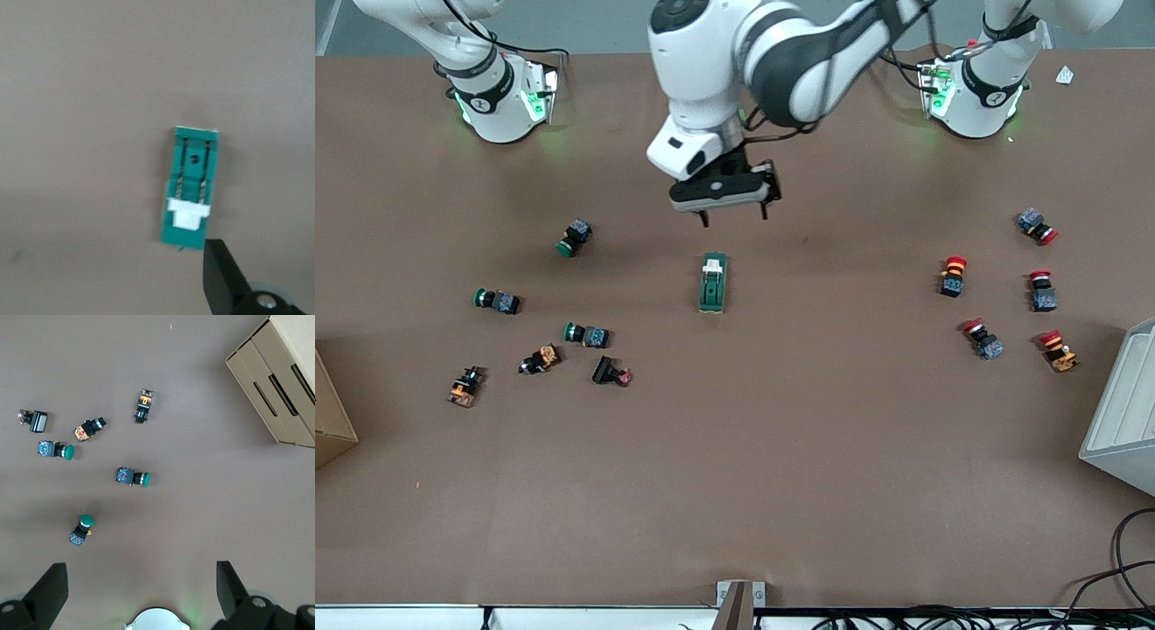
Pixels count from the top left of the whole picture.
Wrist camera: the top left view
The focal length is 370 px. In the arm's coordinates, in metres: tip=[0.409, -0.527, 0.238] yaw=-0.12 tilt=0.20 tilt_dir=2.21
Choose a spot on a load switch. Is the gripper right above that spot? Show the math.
Load switch: pixel (191, 185)
Where the gripper would land: (140, 188)
Error right in the picture: about 0.054 m
Error up in the picture: about 0.008 m
Picture right, in the arm's axes = (cos(yaw), sin(yaw)) = (cos(-0.12), sin(-0.12)) = (0.993, -0.120)
Picture up, in the arm's axes = (-sin(yaw), cos(yaw)) = (0.120, 0.993)
Move = error right * picture right + error up * picture up = 0.054 * (0.993, -0.120) + 0.008 * (0.120, 0.993) = (0.055, 0.001) m
Goal = tip + move = (0.409, -0.527) + (0.055, 0.001) = (0.464, -0.526) m
Length of the move = sqrt(0.055^2 + 0.001^2) = 0.055 m
Lined up (within 0.02 m)? 0.055 >= 0.02, so no
